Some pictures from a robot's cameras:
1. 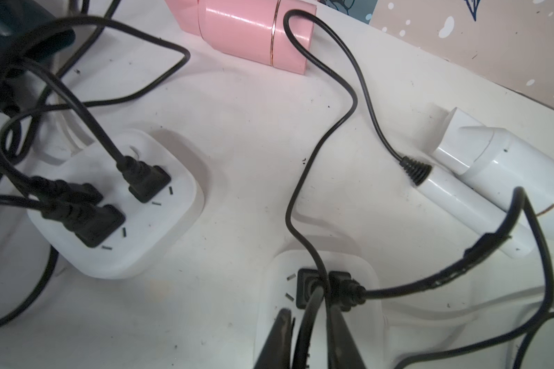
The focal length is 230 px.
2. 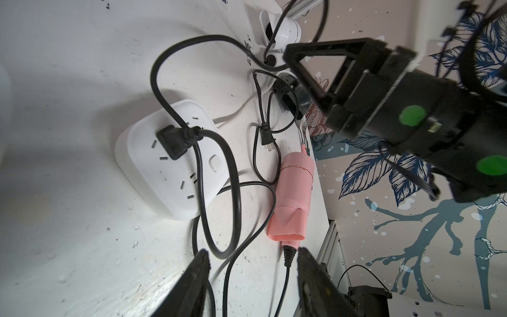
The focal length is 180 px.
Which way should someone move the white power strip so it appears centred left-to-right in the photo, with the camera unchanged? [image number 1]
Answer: right
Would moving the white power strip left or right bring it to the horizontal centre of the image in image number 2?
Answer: right
